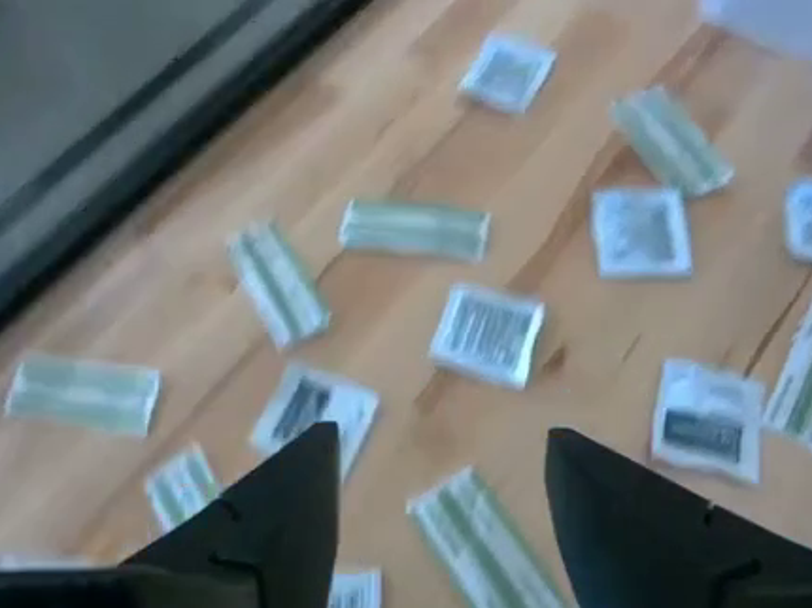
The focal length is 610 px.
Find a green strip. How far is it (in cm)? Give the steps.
Location: (488, 563)
Edges: (459, 590), (527, 546)
Apparent span = √((527 − 459)² + (590 − 546)²) = 81 px
Real span ≈ 3.9 cm
Depth = focal length × real span ÷ apparent span = 610 × 3.9 ÷ 81 = 29.4 cm
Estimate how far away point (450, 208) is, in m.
0.38
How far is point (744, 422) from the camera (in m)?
0.31
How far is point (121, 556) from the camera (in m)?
0.31
